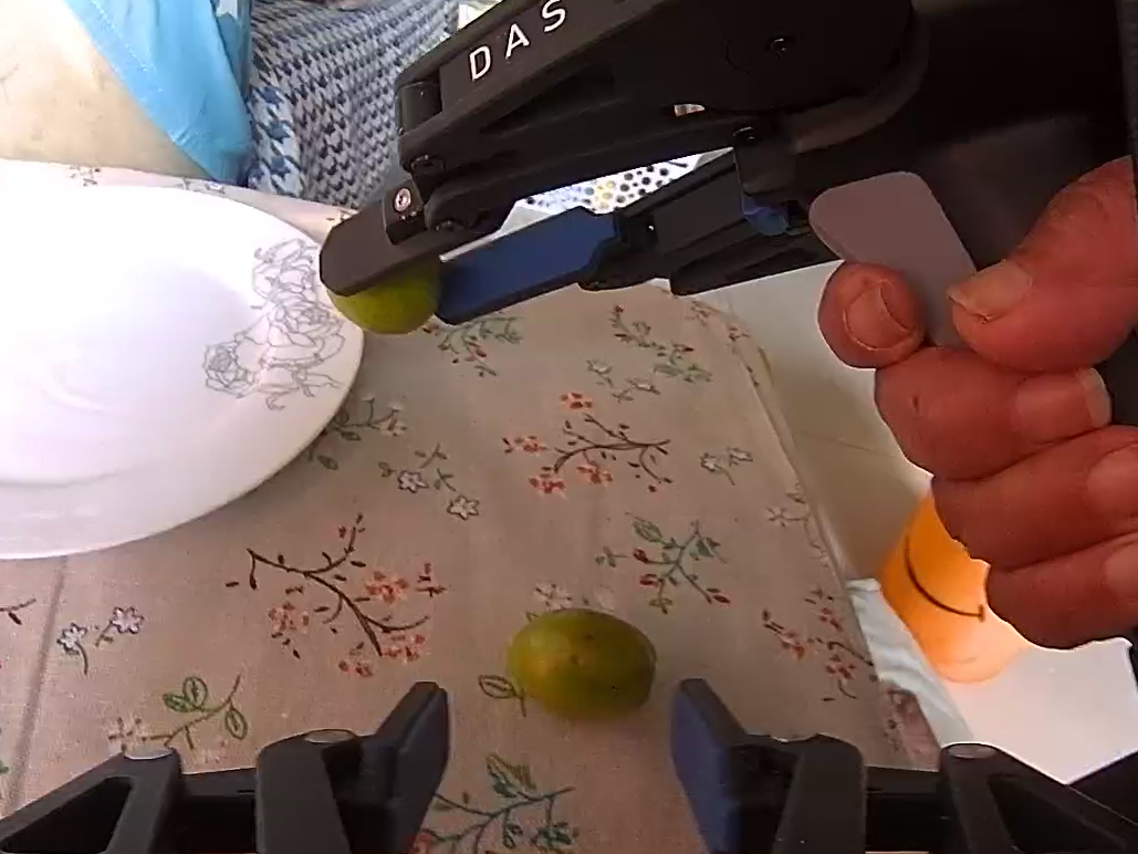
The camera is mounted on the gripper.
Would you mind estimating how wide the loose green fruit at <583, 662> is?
1.5 inches.
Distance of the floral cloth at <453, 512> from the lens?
9.8 inches.
